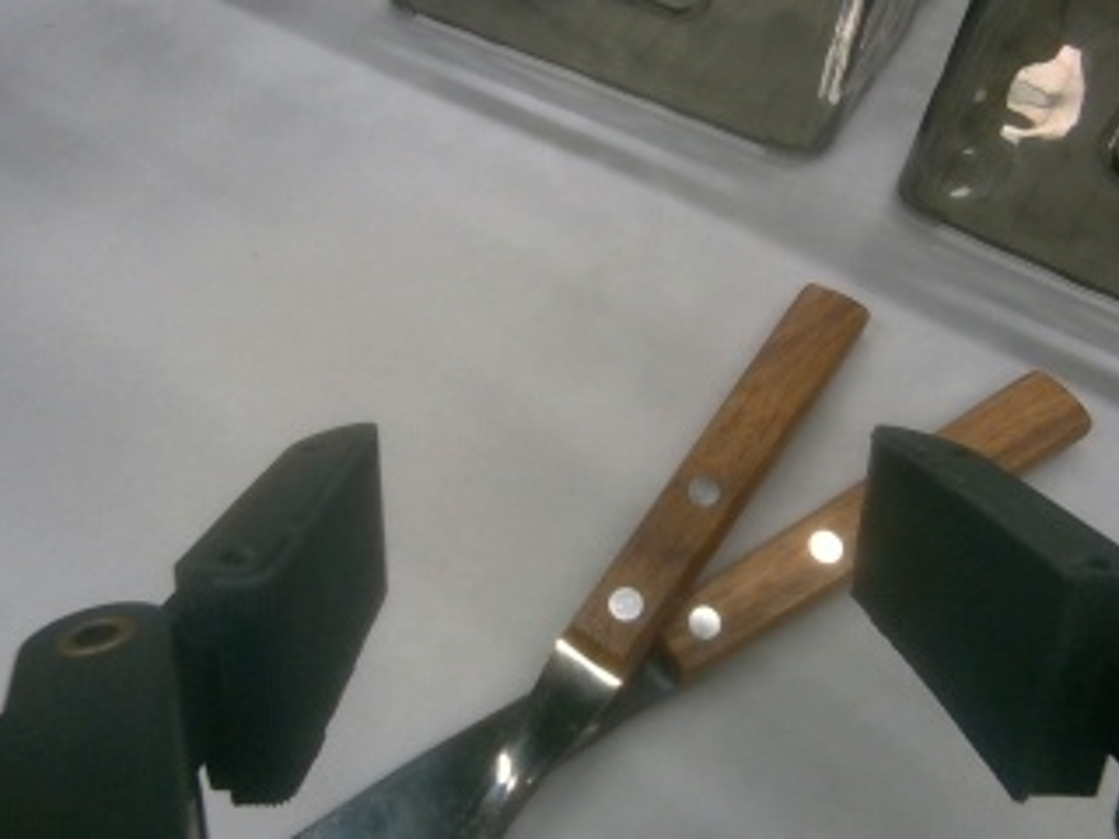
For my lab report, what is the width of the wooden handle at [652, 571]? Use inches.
about 0.5 inches
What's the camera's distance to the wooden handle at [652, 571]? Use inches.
about 5.3 inches
